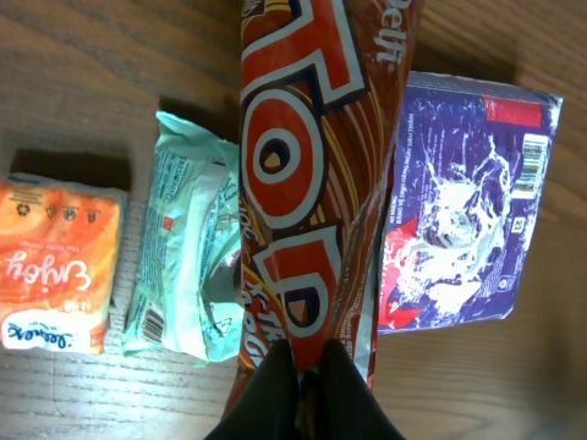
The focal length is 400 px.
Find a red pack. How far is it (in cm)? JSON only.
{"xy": [328, 48], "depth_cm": 8.3}
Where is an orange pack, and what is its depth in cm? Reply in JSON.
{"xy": [53, 219], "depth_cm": 16.1}
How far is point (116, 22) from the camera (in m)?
0.176
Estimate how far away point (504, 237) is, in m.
0.206
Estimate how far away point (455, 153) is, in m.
0.181
